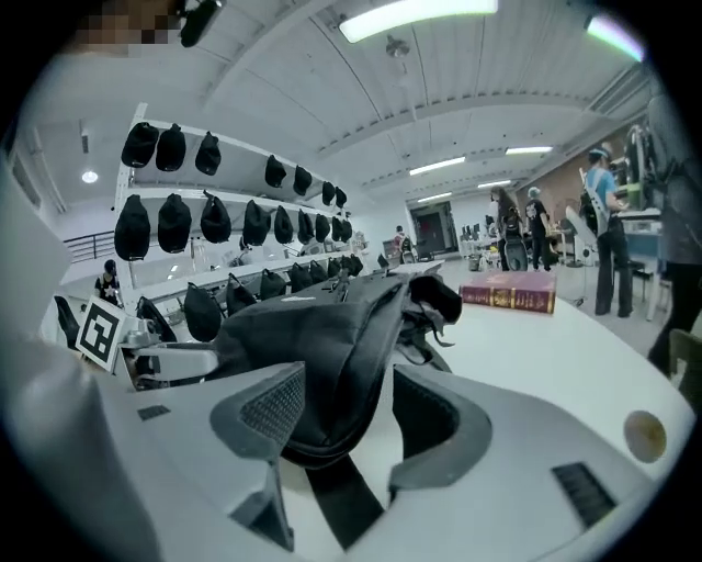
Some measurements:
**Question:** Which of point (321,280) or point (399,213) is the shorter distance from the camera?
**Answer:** point (321,280)

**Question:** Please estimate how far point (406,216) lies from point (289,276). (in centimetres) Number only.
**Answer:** 471

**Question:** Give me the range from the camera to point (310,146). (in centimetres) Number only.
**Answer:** 224

